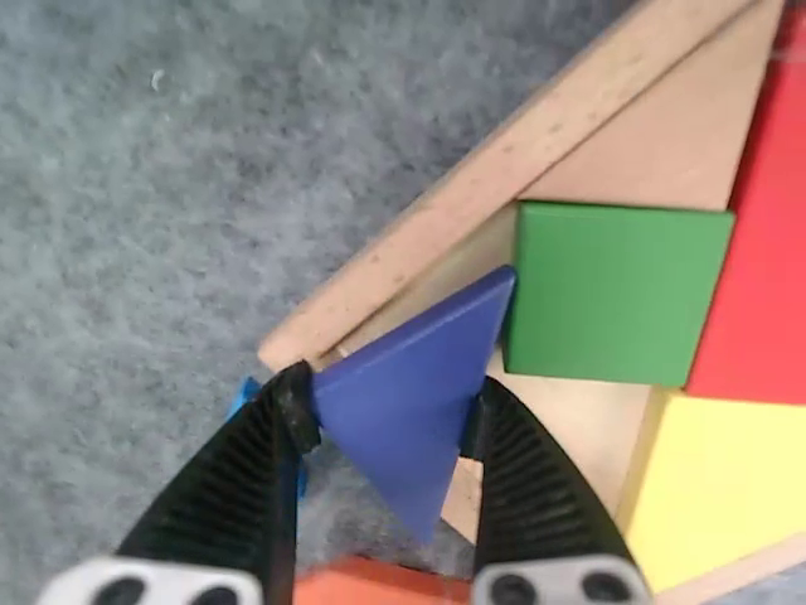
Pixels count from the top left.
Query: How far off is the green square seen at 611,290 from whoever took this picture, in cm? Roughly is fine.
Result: It's about 11cm away.
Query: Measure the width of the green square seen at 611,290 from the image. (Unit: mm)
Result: Probably around 37mm.
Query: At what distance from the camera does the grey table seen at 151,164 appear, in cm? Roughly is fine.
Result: 11cm or so.
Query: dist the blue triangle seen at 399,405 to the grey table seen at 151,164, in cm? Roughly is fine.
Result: Best guess: 7cm.
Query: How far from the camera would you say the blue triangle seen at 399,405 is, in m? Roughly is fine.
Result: Depth: 0.12m.
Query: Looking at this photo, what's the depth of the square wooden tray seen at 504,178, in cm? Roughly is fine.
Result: Close to 10cm.
